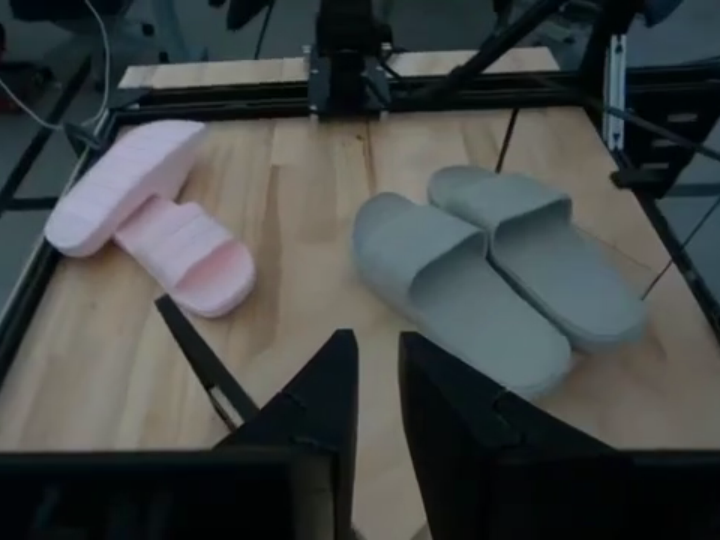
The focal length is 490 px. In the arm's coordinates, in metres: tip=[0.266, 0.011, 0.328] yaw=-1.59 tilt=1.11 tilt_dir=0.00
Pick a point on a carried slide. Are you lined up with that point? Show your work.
Carried slide: at (549, 261)
Going straight down, the gripper lands: below the picture
Gap right in the picture ≈ 0.184 m
Gap up in the picture ≈ 0.267 m
Picture right, in the arm's axes = (cos(yaw), sin(yaw)) = (cos(-1.59), sin(-1.59)) = (-0.019, -1.000)
Picture up, in the arm's axes = (-sin(yaw), cos(yaw)) = (1.000, -0.019)
Move = gap right × picture right + gap up × picture up = 0.184 × (-0.019, -1.000) + 0.267 × (1.000, -0.019) = (0.264, -0.189) m
Goal = tip + move = (0.266, 0.011) + (0.264, -0.189) = (0.530, -0.178) m
Length of the move = √(0.264² + (-0.189)²) = 0.325 m
Lined up (within 0.02 m)? 0.325 ≥ 0.02, so no
